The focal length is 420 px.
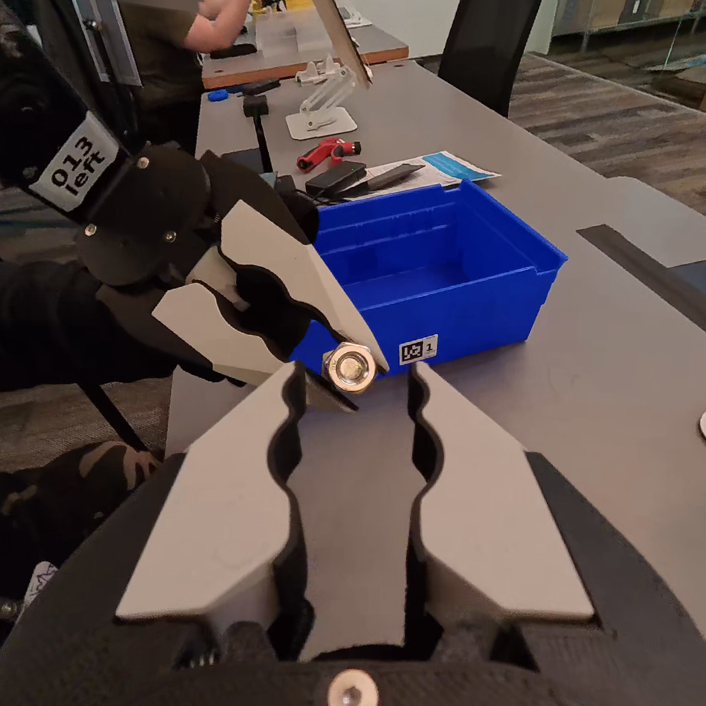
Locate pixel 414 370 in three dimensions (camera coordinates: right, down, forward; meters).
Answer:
(0.020, 0.007, 0.136)

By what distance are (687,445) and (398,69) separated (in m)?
1.644

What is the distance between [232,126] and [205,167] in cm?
122.9

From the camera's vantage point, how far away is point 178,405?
0.445 metres

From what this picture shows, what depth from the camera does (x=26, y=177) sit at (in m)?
0.177

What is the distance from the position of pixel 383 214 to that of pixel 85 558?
528 millimetres

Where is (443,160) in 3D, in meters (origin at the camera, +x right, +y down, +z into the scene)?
(0.189, -0.387, 0.927)

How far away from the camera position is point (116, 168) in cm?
21.5

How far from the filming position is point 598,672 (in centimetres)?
5.0

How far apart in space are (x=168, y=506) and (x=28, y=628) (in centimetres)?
2.6

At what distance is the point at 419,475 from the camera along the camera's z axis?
0.353 m

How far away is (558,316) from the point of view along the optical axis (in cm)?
50.0

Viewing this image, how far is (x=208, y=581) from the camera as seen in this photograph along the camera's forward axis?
62 millimetres

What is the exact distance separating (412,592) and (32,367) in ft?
1.150

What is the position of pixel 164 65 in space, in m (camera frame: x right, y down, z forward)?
(-0.708, -1.062, 1.762)

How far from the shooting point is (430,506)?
7.7 cm

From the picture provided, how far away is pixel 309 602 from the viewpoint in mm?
282
